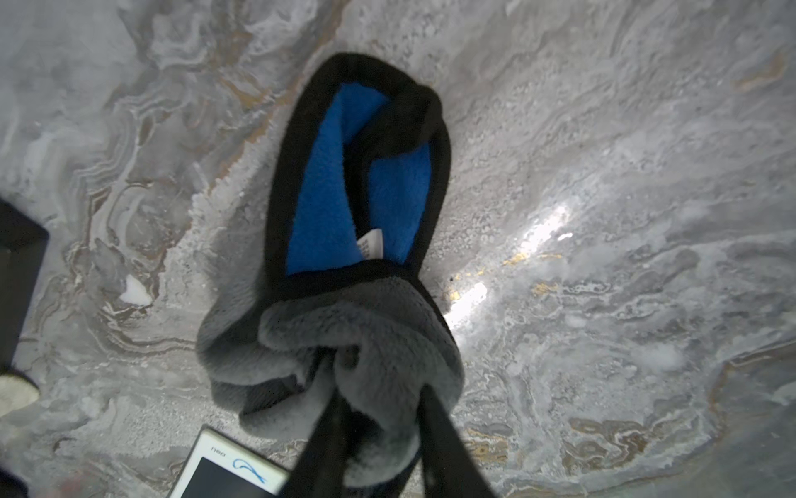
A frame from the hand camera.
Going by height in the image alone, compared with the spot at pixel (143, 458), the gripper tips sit higher.
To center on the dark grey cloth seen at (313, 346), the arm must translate left.
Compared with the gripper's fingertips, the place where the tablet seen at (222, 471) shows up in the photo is lower.
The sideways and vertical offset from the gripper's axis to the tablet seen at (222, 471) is 0.137 meters left and 0.165 meters down.
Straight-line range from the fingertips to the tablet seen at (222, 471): 0.224 meters.
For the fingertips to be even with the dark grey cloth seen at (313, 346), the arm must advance 0.007 meters.
